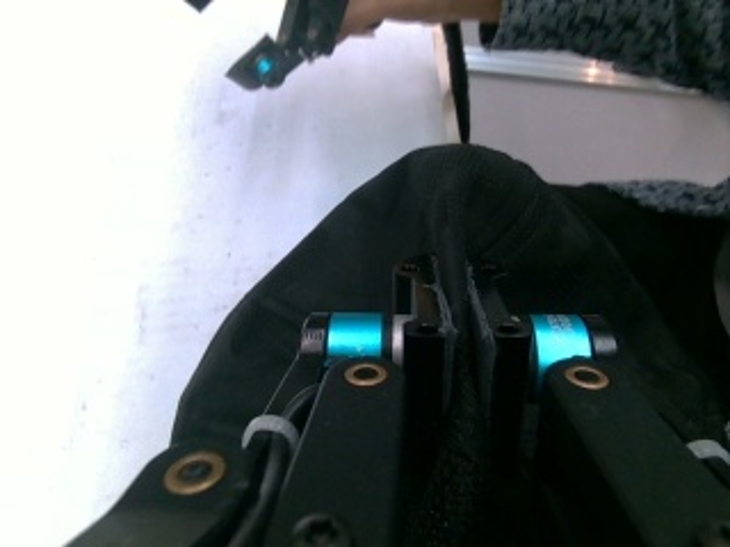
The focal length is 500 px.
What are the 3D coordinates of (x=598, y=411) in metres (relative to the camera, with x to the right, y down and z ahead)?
(0.032, 0.019, 0.065)

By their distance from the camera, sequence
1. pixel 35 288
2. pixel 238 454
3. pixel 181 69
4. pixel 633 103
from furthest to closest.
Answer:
1. pixel 633 103
2. pixel 181 69
3. pixel 35 288
4. pixel 238 454

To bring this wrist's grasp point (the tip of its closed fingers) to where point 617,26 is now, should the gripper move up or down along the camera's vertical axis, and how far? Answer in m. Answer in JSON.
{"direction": "up", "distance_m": 0.192}

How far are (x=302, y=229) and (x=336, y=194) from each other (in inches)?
1.80

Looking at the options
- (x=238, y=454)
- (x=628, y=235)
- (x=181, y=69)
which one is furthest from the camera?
(x=181, y=69)

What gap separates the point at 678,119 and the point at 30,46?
3.768 ft

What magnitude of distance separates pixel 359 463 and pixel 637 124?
117.8cm

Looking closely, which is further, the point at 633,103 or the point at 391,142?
the point at 633,103

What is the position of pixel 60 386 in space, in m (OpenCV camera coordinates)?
(-0.219, 0.082, 0.371)

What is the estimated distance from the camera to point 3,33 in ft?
1.651

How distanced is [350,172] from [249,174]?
90 mm

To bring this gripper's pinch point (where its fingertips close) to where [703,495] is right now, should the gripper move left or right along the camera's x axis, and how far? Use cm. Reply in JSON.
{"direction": "right", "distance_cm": 1.9}

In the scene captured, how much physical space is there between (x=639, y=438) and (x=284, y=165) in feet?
1.405

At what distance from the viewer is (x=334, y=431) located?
6.3cm

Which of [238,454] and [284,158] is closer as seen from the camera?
[238,454]

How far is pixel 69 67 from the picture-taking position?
491 millimetres

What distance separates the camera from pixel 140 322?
1.287 ft

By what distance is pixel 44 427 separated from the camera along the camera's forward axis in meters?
0.359

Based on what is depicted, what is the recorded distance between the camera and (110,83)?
1.590 ft

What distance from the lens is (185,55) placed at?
503mm

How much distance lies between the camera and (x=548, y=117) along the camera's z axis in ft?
3.298

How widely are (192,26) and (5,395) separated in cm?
38.3

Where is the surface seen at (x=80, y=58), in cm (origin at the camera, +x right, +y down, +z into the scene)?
(-27.4, -20.9, 49.6)

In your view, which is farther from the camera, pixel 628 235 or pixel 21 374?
pixel 628 235

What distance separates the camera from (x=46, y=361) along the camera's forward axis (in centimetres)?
37.8

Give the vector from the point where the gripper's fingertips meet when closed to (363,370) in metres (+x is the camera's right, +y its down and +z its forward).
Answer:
(-0.017, 0.007, -0.036)

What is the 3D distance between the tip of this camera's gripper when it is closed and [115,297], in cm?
35.7
